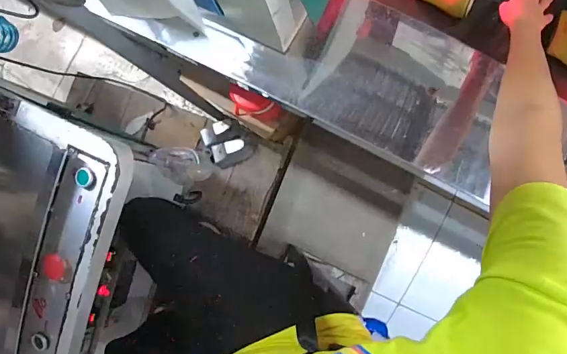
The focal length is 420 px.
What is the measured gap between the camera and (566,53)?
0.590 metres

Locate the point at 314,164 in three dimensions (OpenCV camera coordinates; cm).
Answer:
(10.3, -4.2, 137.0)

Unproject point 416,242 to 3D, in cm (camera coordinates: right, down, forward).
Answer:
(45.6, 23.4, 136.4)

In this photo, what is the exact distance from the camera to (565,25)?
588 millimetres

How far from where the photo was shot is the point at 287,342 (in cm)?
49.0

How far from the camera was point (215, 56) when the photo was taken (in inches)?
28.26

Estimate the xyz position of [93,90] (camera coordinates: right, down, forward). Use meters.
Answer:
(-0.753, -0.326, 1.492)

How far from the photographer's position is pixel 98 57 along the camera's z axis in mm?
1621

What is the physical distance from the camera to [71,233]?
55.2 centimetres

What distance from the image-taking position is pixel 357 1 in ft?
3.127

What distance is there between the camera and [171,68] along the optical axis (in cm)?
81.8

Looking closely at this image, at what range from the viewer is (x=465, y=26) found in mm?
645
